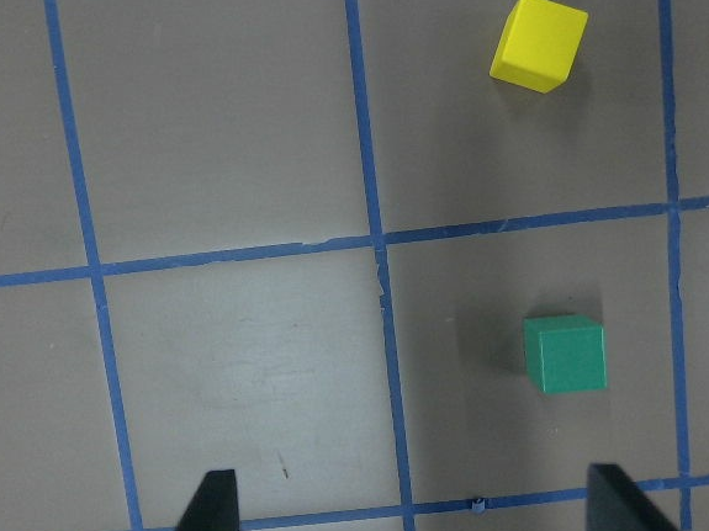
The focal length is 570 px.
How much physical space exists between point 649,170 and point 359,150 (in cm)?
23.3

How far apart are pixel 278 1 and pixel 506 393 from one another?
0.368 metres

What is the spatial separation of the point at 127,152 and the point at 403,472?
0.354 metres

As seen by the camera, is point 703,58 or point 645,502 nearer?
point 645,502

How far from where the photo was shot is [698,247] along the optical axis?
0.462 meters

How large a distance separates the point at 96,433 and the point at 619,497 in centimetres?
47.5

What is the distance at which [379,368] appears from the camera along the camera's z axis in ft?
1.579

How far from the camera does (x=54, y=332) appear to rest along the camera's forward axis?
0.487m

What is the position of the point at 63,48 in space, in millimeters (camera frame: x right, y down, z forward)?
(-232, -173, 461)

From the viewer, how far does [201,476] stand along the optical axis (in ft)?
1.630

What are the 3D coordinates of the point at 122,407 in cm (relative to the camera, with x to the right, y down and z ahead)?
(-19.9, 12.2, 49.2)

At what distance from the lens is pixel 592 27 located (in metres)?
0.446

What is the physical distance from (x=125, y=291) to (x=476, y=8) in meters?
0.365

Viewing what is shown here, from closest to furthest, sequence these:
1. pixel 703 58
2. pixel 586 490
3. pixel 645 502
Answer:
pixel 645 502 → pixel 703 58 → pixel 586 490

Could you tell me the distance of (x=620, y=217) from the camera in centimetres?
46.1

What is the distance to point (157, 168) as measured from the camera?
46.9 cm

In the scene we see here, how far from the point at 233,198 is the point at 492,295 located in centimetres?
22.7

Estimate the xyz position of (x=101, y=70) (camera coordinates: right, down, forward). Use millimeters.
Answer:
(-202, -155, 462)

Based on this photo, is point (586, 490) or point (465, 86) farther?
point (586, 490)

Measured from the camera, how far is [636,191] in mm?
459

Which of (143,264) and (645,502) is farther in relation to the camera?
(143,264)

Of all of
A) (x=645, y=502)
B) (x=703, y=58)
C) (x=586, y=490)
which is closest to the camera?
(x=645, y=502)

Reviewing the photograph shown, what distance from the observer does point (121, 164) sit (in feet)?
1.540
